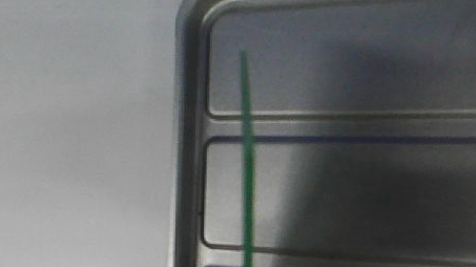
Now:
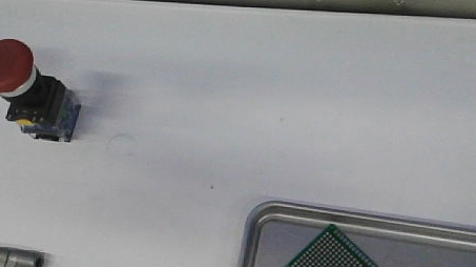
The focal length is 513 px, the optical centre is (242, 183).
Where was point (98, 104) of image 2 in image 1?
out of view
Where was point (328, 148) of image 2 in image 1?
out of view
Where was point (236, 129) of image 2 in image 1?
out of view
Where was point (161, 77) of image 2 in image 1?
out of view
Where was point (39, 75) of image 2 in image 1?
out of view
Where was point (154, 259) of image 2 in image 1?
[50, 121]
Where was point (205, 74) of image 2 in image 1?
out of view
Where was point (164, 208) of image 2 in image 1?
[47, 32]
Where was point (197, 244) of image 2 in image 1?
[110, 83]
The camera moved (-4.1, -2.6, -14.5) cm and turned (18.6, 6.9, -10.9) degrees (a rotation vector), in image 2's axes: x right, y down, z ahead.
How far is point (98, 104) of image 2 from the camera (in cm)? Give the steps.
Same point in image 1: out of view, so can't triangulate
Estimated depth ≈ 38.5 cm
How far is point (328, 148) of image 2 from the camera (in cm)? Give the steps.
Same point in image 1: out of view, so can't triangulate
Estimated depth ≈ 34.5 cm
